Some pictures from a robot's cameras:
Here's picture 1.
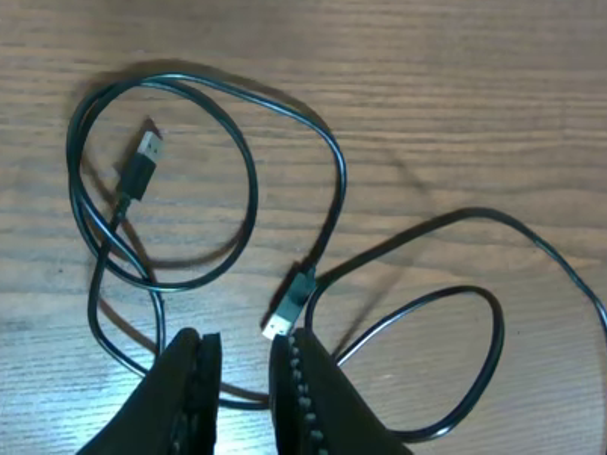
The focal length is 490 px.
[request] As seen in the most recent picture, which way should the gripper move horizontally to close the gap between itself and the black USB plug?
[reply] left
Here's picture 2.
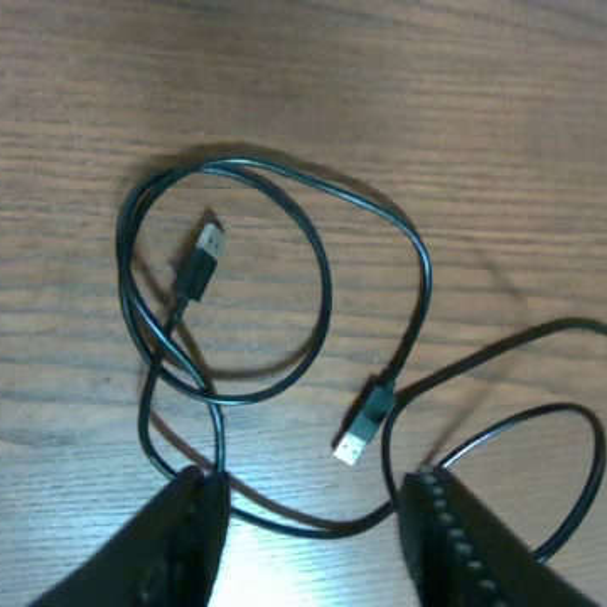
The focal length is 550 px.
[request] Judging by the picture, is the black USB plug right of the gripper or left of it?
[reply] left
